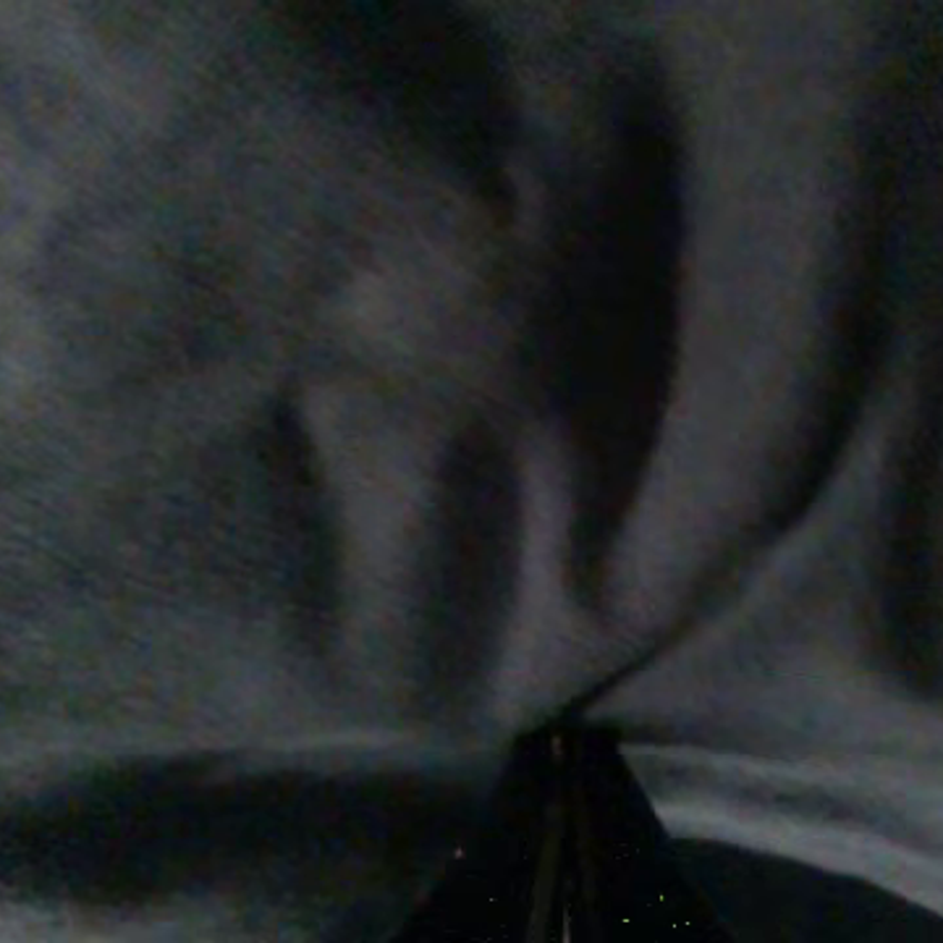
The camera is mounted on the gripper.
To center the grey garment at [732, 375] on the gripper's axis, what sideways and vertical motion is required? Reply in plain English.
=> Needs 1.6 cm to the right and 4.6 cm up to point at the grey garment at [732, 375].
How deep is the grey garment at [732, 375] relative to the fingertips, in the gripper's pointing direction? Tell me briefly.
=> Around 0.6 cm to go.
